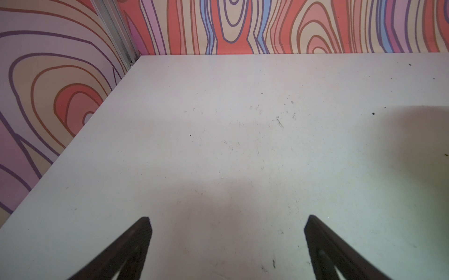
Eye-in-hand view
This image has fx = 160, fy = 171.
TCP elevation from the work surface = 7 cm
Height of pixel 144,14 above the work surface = 7 cm
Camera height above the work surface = 17 cm
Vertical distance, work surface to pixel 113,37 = 4 cm
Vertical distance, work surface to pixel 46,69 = 6 cm
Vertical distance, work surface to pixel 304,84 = 0 cm
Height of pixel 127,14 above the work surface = 7 cm
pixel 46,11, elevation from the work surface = 11 cm
